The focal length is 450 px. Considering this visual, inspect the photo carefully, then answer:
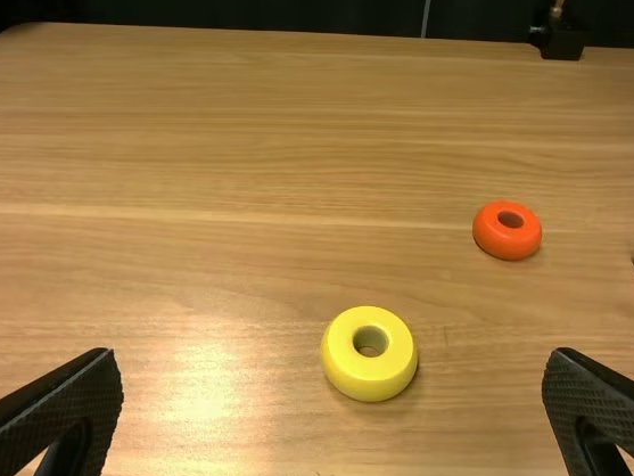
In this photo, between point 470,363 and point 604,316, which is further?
point 604,316

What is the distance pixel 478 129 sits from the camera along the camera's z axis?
404 millimetres

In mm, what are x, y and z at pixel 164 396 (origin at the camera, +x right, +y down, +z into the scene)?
(-75, 78, 221)

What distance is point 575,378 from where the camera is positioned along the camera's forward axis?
0.236 feet

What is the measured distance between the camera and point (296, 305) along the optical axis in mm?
261

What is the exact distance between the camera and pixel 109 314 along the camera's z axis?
0.254 m

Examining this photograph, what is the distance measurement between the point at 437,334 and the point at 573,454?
0.587ft

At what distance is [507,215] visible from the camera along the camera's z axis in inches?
11.64

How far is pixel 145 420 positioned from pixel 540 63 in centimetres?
54.5

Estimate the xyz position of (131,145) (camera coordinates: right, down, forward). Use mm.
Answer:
(-157, -79, 377)

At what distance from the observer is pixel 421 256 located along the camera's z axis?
290mm

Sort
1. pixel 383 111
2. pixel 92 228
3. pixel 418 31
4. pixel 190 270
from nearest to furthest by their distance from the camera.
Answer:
pixel 190 270 < pixel 92 228 < pixel 383 111 < pixel 418 31

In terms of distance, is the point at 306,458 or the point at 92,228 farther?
the point at 92,228

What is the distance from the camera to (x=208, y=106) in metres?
0.425

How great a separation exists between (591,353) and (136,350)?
9.67 inches

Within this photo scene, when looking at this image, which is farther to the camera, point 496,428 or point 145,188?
point 145,188

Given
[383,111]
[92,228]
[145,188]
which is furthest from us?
[383,111]

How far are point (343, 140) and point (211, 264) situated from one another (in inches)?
6.74

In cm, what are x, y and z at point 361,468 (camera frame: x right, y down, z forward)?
(2.0, 10.2, 19.8)

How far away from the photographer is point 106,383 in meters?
0.078

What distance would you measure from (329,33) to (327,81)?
141 mm

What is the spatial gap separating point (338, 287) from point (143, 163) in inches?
7.76

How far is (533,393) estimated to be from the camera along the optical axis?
22.4 cm
